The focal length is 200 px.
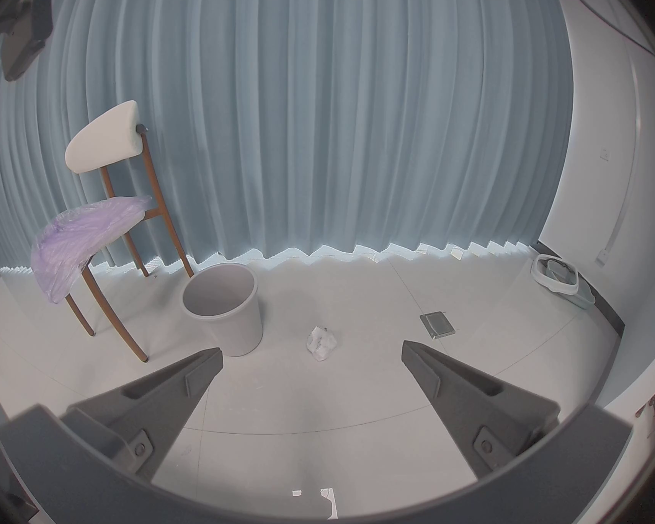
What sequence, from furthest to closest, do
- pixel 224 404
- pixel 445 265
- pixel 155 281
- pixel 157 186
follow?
pixel 445 265 → pixel 155 281 → pixel 157 186 → pixel 224 404

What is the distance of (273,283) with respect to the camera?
33.00 inches

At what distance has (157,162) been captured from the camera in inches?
22.77

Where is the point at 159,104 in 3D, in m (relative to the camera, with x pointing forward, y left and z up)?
(0.435, 0.593, 0.554)

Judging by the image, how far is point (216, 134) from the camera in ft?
1.938

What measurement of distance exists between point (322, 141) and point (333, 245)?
0.505m

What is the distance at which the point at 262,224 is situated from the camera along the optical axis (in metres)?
0.847

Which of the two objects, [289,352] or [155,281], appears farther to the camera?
[155,281]

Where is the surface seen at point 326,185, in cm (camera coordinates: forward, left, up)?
(82.8, 0.3, 32.8)

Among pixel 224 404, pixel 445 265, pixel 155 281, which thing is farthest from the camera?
pixel 445 265

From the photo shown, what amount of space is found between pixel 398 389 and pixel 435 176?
33.52 inches

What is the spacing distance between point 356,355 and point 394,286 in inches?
15.00

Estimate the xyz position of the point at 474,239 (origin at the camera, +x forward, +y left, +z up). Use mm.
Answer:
(1031, -878, 125)

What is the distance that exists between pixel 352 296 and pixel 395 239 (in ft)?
1.452

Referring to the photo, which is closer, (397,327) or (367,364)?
(367,364)

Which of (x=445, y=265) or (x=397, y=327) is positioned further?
(x=445, y=265)

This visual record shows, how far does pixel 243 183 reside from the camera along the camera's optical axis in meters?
0.768

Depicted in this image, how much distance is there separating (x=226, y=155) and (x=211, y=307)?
57.5 centimetres

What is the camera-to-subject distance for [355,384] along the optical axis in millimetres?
514

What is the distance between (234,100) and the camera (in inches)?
22.20

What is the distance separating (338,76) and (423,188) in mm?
596

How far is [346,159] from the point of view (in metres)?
0.750

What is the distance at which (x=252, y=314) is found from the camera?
51.0 centimetres
